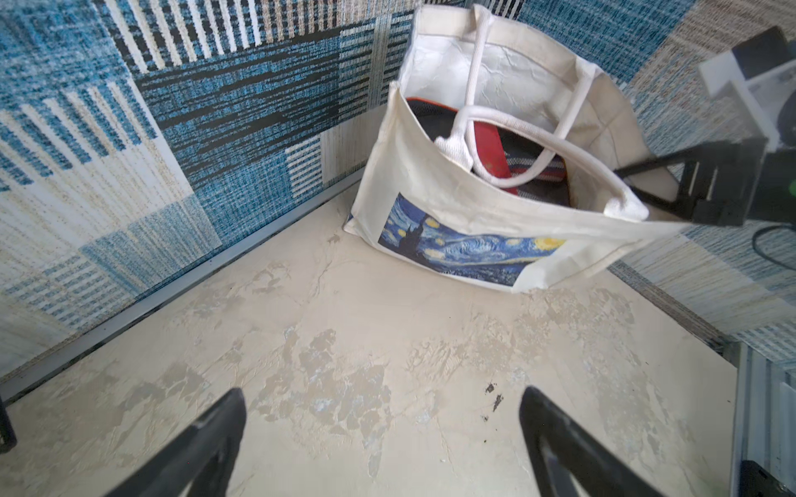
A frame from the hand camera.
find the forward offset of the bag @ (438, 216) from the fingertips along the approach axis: 24.6 cm
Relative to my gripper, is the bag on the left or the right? Right
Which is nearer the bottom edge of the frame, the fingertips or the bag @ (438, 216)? The fingertips
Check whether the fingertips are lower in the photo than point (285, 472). No
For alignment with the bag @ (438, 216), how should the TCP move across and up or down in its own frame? Right by 6.3 cm / down by 3.7 cm
